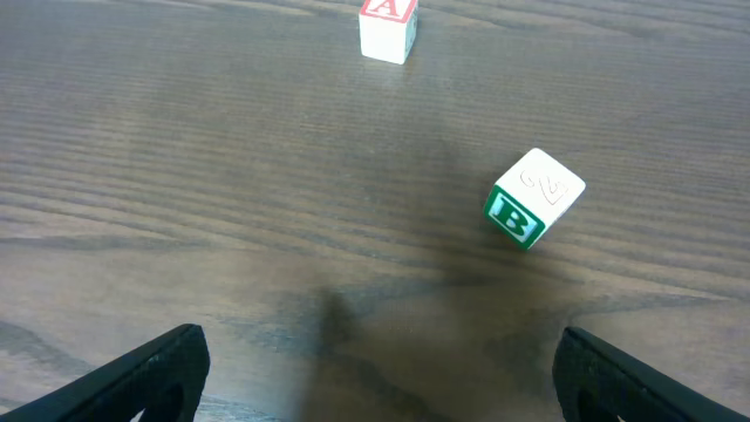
**Question:** What's the minimum gripper opening that fits around the block at (540, 188) in mm? No need to be exact.
**Answer:** Looks like 41 millimeters.

**Question:** Can you tell how far the block at (540, 188) is from the camera in mm? No need to be exact.
**Answer:** Looks like 172 millimeters.

